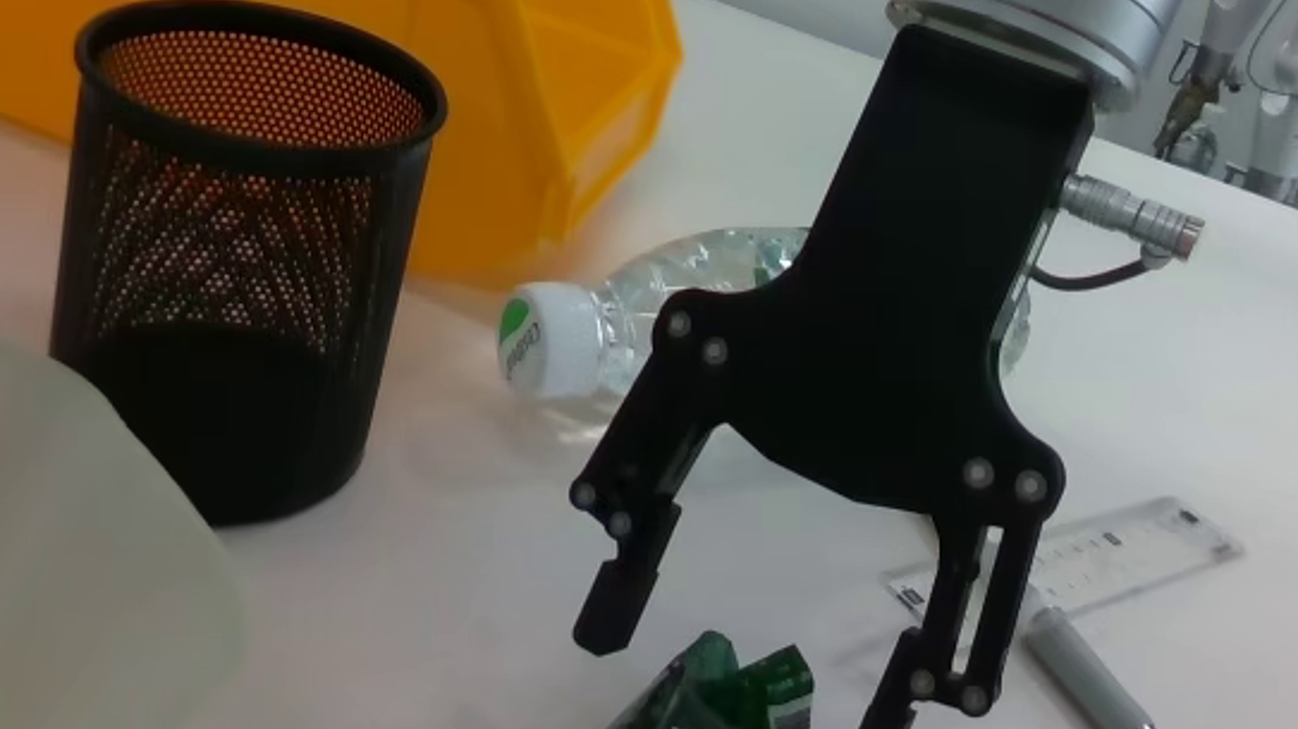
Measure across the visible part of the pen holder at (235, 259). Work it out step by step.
True span ≈ 7.7 cm
Opposite edges: (64, 221), (398, 303)
Span in pixels = sqrt((398 - 64)^2 + (303 - 221)^2) = 344 px
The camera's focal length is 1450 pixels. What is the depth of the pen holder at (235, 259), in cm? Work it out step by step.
Distance = focal length * true span / span in pixels = 1450 * 7.7 / 344 = 32.5 cm
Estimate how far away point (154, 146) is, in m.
0.306
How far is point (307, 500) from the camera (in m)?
0.361
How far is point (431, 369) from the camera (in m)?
0.435
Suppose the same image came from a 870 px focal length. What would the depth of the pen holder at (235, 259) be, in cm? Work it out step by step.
Distance = focal length * true span / span in pixels = 870 * 7.7 / 344 = 19.5 cm
